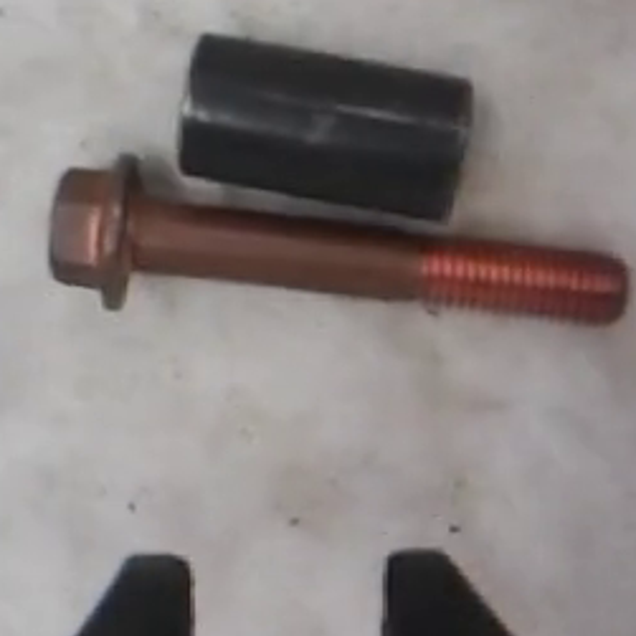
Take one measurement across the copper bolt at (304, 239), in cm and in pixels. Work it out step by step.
True size ≈ 6.8 cm
Endpoints: (49, 230), (578, 249)
Size in pixels = √((578 - 49)² + (249 - 230)²) = 529 px
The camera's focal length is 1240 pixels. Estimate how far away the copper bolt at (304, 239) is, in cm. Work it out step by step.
Depth = focal length × true size / size in pixels = 1240 × 6.8 / 529 = 15.9 cm
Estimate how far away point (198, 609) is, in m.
0.194
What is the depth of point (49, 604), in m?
0.197
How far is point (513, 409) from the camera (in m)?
0.175
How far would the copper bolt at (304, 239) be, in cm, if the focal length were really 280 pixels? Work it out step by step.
Depth = focal length × true size / size in pixels = 280 × 6.8 / 529 = 3.6 cm
